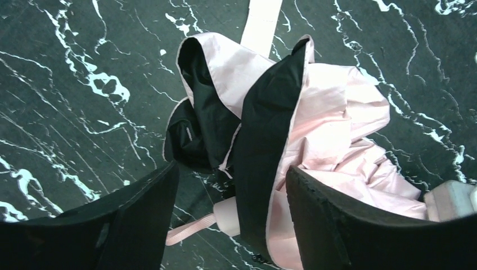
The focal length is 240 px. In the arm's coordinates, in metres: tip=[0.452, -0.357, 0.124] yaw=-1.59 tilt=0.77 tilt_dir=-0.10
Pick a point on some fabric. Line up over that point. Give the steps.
Fabric: at (269, 116)
Spot straight below the gripper: (226, 151)
Error right in the image ≈ 0.021 m
Error up in the image ≈ 0.030 m
Image right, in the arm's axes = (cos(yaw), sin(yaw)) = (cos(-1.59), sin(-1.59)) = (-0.019, -1.000)
Image up, in the arm's axes = (-sin(yaw), cos(yaw)) = (1.000, -0.019)
Move = error right × image right + error up × image up = 0.021 × (-0.019, -1.000) + 0.030 × (1.000, -0.019) = (0.030, -0.022) m
Goal = tip + move = (0.452, -0.357) + (0.030, -0.022) = (0.482, -0.379) m
Distance to move = √(0.030² + (-0.022)²) = 0.037 m
Lined up already (within 0.02 m)? 0.037 ≥ 0.02, so no
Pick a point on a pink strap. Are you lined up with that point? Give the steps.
Pink strap: at (183, 232)
Spot straight below the gripper: (226, 151)
Error right in the image ≈ -0.040 m
Error up in the image ≈ -0.085 m
Image right, in the arm's axes = (cos(yaw), sin(yaw)) = (cos(-1.59), sin(-1.59)) = (-0.019, -1.000)
Image up, in the arm's axes = (-sin(yaw), cos(yaw)) = (1.000, -0.019)
Move = error right × image right + error up × image up = -0.040 × (-0.019, -1.000) + (-0.085) × (1.000, -0.019) = (-0.084, 0.042) m
Goal = tip + move = (0.452, -0.357) + (-0.084, 0.042) = (0.368, -0.315) m
Distance to move = √((-0.084)² + 0.042²) = 0.094 m
Lined up (within 0.02 m)? 0.094 ≥ 0.02, so no
